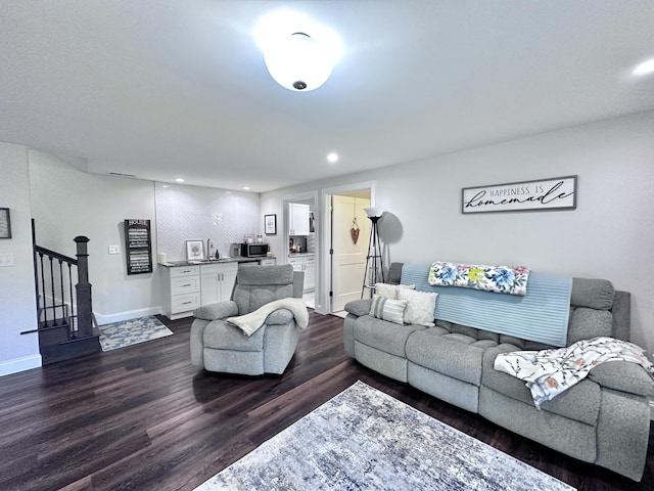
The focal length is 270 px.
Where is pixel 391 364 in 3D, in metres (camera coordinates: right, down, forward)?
(0.61, 1.12, 2.56)

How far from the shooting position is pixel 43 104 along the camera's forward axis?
76.1 inches

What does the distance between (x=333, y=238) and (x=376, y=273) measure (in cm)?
106

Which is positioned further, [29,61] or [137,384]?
[137,384]

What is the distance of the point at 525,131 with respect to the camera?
98.0 inches

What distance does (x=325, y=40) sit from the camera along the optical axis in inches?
50.9

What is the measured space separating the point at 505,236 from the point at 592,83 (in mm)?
1439

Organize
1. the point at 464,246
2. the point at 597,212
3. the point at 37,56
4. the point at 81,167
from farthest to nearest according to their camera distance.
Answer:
the point at 81,167 > the point at 464,246 > the point at 597,212 > the point at 37,56

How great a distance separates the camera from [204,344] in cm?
267

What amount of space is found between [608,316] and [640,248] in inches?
24.2

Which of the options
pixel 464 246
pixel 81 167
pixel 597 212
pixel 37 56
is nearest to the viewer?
pixel 37 56

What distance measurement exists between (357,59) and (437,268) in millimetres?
2215

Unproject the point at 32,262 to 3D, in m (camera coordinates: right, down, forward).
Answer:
(-3.14, 0.18, 2.89)

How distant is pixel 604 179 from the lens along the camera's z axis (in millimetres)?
2260

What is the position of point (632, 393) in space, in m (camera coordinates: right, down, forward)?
(1.74, 0.84, 1.54)

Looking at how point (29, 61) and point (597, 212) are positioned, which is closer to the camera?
point (29, 61)

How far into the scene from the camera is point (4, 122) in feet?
7.23

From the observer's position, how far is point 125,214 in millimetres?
4445

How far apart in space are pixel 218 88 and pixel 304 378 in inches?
99.2

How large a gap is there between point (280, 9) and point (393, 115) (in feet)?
4.05

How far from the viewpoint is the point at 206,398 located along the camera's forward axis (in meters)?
2.34

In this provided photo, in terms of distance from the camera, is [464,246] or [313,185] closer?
[464,246]

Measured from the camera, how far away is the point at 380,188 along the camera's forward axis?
3857 mm
